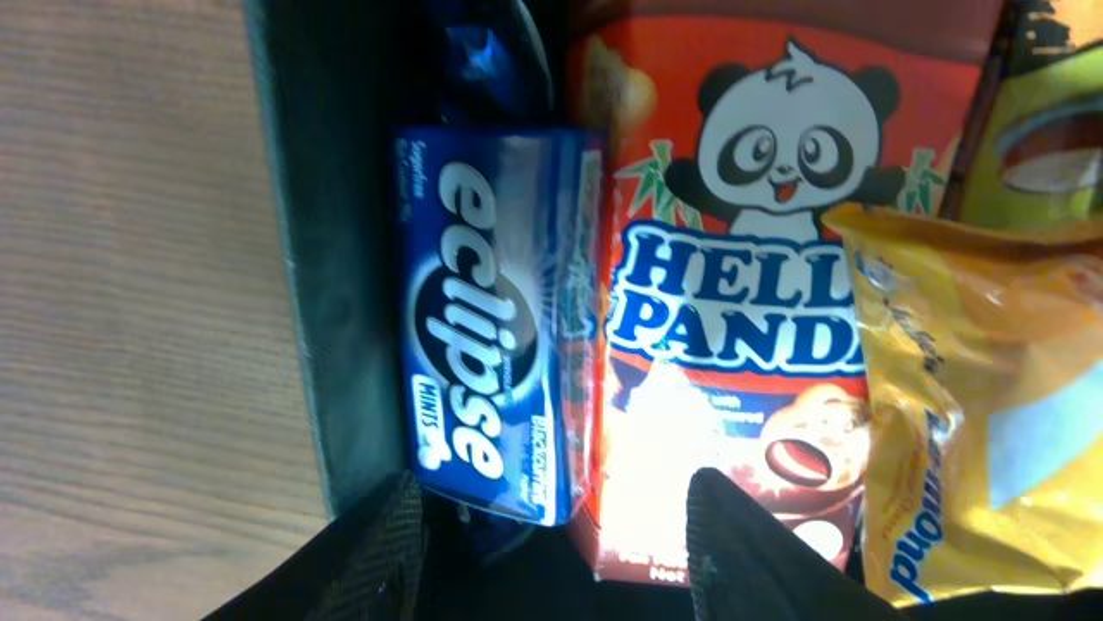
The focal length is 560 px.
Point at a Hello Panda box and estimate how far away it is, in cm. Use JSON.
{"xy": [779, 106], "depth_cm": 9.4}
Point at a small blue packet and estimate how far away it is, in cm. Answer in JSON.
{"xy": [500, 187], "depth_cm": 9.4}
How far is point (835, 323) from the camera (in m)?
0.105
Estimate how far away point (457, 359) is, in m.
0.107
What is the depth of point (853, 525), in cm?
12.1
